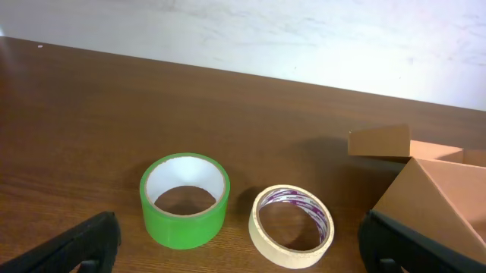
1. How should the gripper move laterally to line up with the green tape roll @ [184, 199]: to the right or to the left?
left
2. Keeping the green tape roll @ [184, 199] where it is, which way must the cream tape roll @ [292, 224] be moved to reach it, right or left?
left
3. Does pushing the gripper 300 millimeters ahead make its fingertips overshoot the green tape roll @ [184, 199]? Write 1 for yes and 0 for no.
1
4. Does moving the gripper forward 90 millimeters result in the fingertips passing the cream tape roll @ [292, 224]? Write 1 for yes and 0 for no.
0
